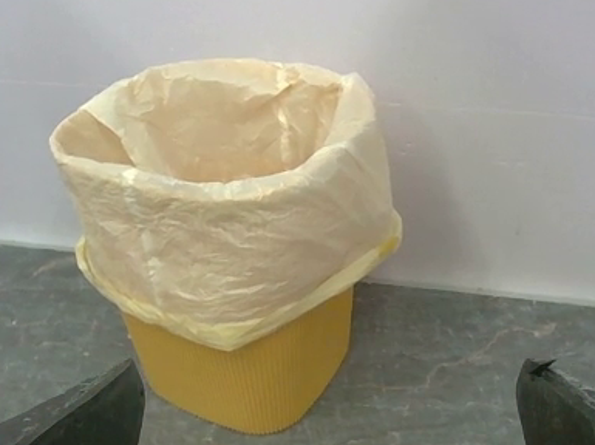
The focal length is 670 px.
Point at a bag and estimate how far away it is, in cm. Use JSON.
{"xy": [223, 198], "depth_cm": 48.1}
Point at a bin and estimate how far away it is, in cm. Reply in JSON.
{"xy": [248, 368], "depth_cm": 62.3}
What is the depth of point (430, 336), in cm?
80.3
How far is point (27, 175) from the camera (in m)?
0.916
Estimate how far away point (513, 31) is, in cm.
68.1
